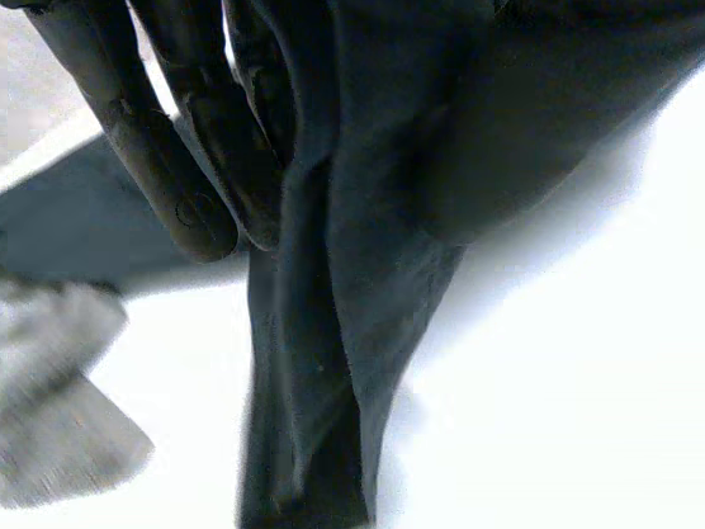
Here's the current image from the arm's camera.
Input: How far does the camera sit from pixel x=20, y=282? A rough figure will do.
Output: 36 centimeters
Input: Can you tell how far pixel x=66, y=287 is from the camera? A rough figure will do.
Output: 35 centimeters
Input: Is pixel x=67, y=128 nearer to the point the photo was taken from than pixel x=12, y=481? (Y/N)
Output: N
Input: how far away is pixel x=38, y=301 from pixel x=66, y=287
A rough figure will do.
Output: 2 centimeters
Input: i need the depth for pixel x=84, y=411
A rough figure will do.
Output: 29 centimeters
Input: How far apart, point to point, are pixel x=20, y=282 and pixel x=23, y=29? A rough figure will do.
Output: 36 centimeters
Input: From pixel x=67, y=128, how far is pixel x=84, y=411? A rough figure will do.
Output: 44 centimeters
